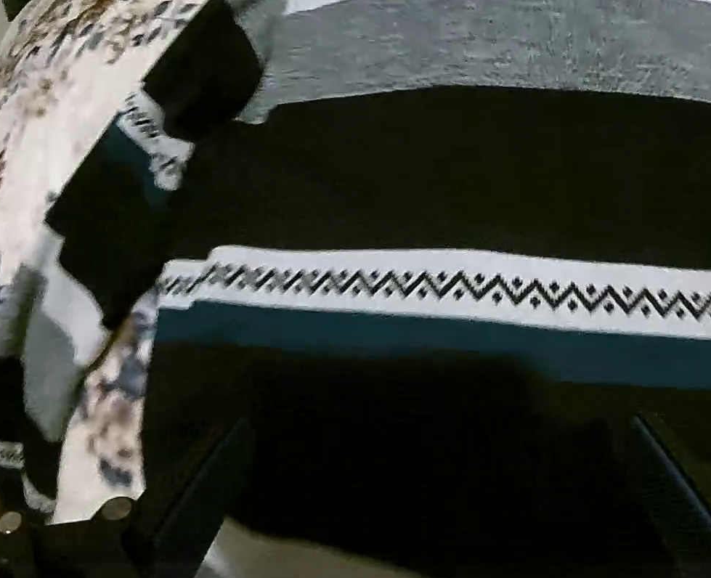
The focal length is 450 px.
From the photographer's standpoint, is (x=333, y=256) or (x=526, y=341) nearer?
(x=526, y=341)

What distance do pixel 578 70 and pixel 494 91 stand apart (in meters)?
0.04

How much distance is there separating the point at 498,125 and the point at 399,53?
2.52 inches

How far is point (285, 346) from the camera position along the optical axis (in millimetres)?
159

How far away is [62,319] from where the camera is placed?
23.2 cm

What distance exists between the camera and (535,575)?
0.354ft

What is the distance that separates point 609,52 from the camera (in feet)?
0.45

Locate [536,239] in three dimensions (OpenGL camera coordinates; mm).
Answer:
(57, 16, -132)

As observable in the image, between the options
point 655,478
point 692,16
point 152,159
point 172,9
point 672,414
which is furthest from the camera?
point 172,9

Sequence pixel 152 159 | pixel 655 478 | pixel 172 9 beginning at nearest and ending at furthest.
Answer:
pixel 655 478 → pixel 152 159 → pixel 172 9

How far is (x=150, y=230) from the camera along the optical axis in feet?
0.71

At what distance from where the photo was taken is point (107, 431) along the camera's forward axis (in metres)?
0.21

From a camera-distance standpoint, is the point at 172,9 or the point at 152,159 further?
the point at 172,9

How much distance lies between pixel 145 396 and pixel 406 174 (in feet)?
0.50

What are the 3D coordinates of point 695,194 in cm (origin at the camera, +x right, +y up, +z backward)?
(11.0, 3.1, -11.1)

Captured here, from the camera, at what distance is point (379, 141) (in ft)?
0.55

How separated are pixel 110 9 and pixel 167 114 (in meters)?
0.31

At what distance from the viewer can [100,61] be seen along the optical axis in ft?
1.09

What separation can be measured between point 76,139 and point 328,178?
27.6 centimetres

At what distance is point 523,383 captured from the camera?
4.84 inches

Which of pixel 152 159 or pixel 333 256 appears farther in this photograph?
pixel 152 159

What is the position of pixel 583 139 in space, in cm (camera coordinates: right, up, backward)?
(7.8, 5.3, -13.3)

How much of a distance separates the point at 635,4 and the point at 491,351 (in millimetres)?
166
